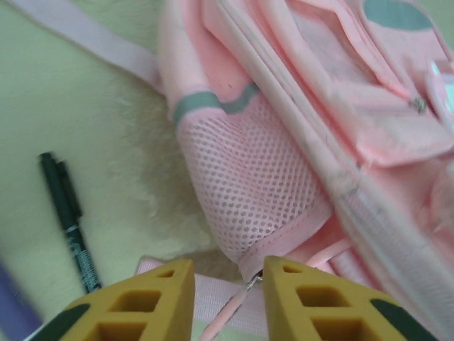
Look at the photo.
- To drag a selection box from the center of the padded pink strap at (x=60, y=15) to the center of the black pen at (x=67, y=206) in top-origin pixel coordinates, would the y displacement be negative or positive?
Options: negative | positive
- positive
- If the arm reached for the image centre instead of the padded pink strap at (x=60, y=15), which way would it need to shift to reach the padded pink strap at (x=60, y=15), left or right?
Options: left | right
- left
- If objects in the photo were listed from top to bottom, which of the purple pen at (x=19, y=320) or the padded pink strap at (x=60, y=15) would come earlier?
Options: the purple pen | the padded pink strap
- the padded pink strap
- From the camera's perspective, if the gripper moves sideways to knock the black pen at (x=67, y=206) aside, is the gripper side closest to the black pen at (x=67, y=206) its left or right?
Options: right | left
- left
